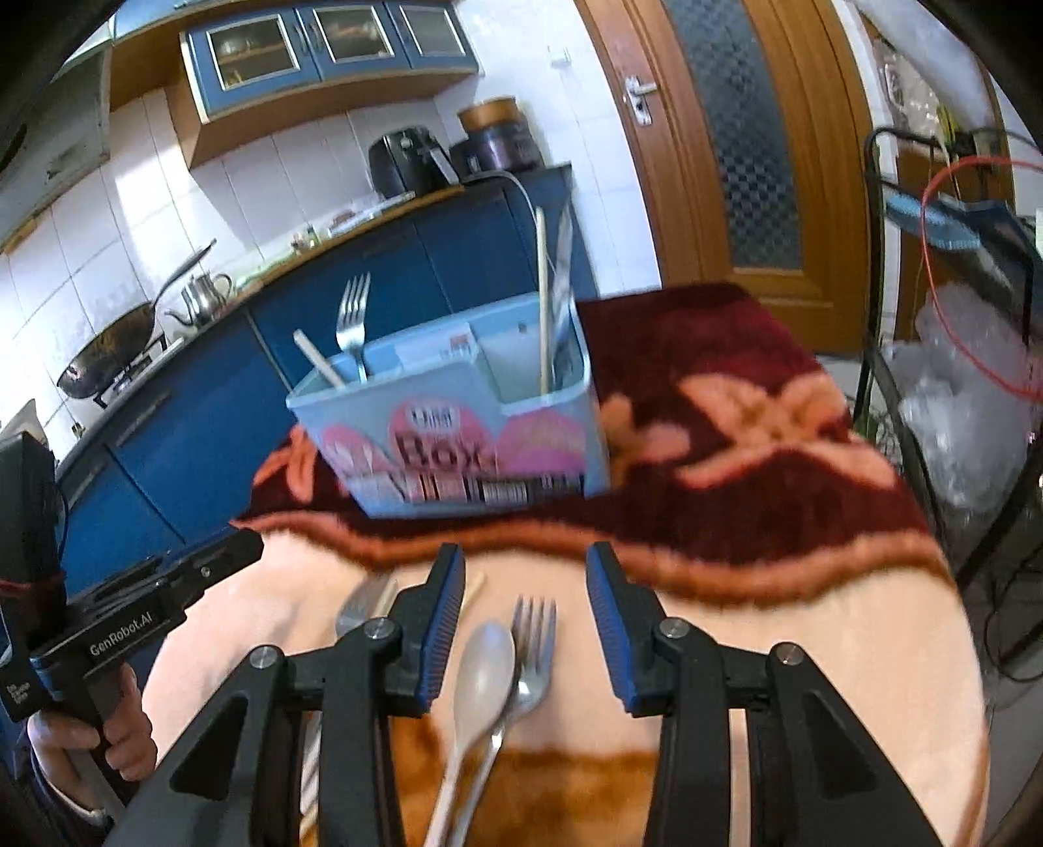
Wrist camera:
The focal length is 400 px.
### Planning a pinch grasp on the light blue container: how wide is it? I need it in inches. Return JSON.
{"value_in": 5.0}

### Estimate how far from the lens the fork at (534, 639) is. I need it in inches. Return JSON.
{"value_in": 6.5}

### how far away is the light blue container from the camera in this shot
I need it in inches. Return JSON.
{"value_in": 8.5}

